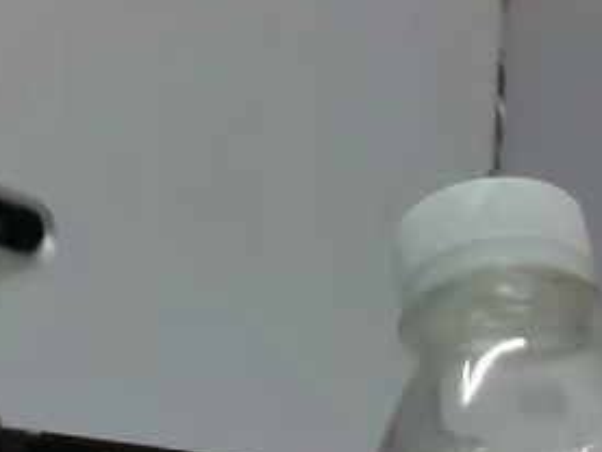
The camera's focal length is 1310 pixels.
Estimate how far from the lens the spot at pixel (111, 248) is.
0.814 metres.
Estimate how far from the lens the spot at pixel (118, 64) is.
0.796 metres.
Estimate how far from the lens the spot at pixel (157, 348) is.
0.832 metres.
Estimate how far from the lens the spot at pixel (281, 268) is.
0.846 metres.
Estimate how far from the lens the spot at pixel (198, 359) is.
0.841 metres.
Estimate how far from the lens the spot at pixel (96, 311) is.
0.818 metres.
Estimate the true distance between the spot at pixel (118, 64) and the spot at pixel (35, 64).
0.049 metres.
